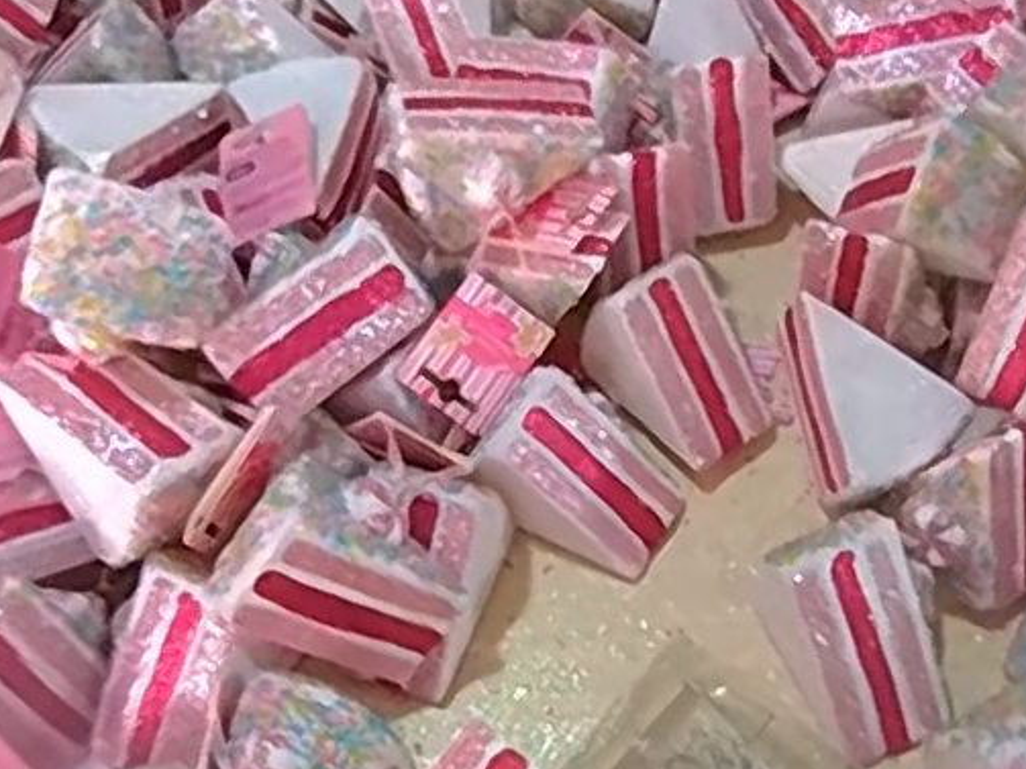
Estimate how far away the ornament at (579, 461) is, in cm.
51.3
